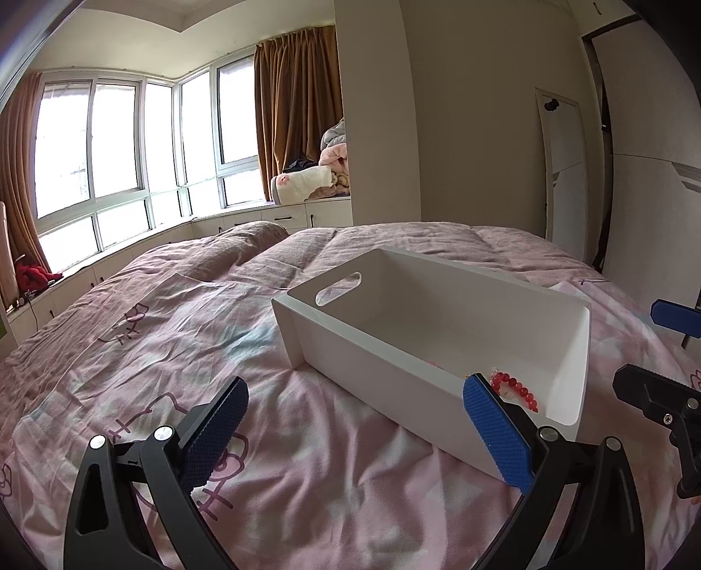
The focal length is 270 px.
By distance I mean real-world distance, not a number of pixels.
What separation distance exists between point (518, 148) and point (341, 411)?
66.43 inches

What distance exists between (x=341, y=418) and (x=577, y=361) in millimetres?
241

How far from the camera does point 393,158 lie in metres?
1.27

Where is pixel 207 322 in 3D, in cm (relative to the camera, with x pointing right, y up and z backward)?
(-22.9, -3.1, -37.7)

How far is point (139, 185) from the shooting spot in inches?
71.36

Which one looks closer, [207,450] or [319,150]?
[207,450]

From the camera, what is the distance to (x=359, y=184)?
1360 mm

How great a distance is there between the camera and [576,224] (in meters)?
1.28

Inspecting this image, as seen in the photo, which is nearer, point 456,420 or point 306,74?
point 456,420

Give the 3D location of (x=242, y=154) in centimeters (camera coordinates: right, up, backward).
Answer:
(-109.6, 145.9, -220.5)

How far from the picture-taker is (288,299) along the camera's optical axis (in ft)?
0.88

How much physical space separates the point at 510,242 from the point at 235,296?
715 millimetres

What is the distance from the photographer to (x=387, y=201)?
1381 millimetres

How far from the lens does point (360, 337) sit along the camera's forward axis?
0.20 metres

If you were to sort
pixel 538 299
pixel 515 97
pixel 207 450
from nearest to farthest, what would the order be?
pixel 207 450
pixel 538 299
pixel 515 97

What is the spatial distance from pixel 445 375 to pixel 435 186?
56.99 inches

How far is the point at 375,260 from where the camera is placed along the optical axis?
0.37m

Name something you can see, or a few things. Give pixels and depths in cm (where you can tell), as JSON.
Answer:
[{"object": "red bracelet", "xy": [515, 388]}, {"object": "pink quilt", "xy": [154, 351], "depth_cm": 30.9}]
